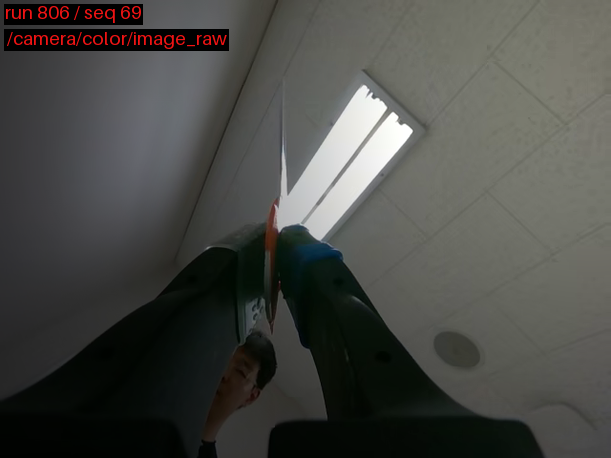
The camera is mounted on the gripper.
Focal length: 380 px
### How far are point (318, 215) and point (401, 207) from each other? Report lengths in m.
0.39 meters.

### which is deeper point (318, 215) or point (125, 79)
Point (318, 215).

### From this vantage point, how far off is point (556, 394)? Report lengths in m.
1.39 meters.

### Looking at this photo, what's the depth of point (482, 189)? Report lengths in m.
1.23 meters.

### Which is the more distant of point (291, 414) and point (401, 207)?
Point (291, 414).

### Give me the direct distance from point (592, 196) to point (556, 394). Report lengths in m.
0.80 meters.

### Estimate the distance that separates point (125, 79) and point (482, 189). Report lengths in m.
1.21 meters.

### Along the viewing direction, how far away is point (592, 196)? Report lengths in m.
1.07 meters.

